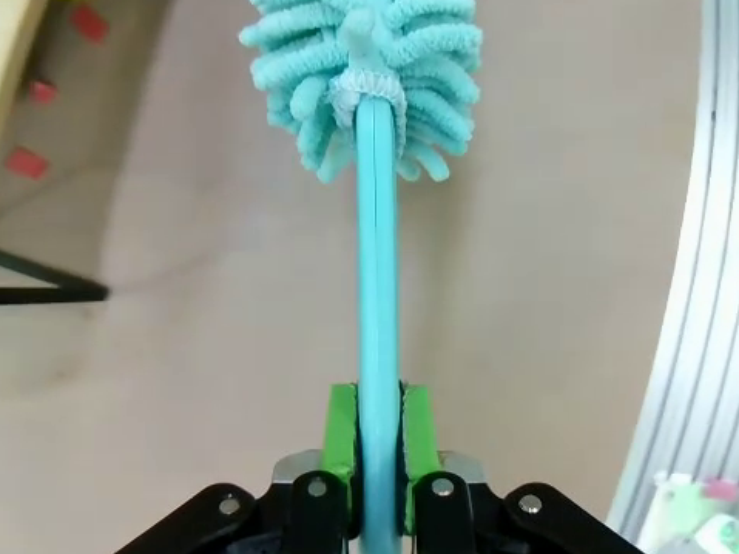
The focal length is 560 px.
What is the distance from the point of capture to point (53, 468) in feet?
1.337

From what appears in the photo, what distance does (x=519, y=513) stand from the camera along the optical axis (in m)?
0.098

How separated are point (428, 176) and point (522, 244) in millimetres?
77

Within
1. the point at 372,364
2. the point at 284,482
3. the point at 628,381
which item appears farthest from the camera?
the point at 628,381

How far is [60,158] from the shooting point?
1.348ft

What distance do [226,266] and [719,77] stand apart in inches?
20.08

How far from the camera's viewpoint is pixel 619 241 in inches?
13.74

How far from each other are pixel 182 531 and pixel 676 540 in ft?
1.787

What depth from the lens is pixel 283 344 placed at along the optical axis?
14.95 inches

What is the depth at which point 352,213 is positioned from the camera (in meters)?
0.374

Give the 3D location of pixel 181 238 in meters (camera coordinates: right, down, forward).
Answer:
(-0.137, -0.028, 0.392)

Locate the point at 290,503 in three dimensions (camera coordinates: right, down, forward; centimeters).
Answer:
(-1.5, 4.3, 10.0)

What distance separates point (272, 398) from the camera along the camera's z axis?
0.380 metres

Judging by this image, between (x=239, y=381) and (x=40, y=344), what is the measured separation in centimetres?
18.5

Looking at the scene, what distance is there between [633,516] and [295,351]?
0.377 metres

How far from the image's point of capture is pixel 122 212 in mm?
400

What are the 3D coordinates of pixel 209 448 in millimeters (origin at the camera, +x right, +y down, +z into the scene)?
(-117, 126, 386)

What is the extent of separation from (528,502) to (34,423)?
45.1cm

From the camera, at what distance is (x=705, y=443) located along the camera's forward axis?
1.542ft

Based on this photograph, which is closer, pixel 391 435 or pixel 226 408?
pixel 391 435

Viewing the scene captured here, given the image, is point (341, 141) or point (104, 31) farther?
point (104, 31)

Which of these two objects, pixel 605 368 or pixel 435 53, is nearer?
pixel 435 53

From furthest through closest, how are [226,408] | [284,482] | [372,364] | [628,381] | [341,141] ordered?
[226,408], [628,381], [341,141], [372,364], [284,482]
